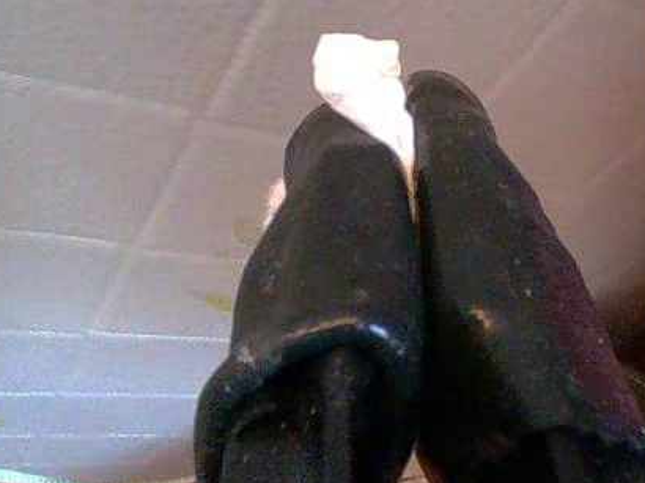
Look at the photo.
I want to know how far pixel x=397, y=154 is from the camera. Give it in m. 0.070 m
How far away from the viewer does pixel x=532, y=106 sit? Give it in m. 0.250 m
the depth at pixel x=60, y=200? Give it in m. 0.264 m
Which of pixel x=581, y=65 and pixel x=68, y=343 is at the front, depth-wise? pixel x=581, y=65
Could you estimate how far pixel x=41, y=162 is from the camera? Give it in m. 0.243 m
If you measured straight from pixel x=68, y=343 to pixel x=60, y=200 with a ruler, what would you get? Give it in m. 0.153 m
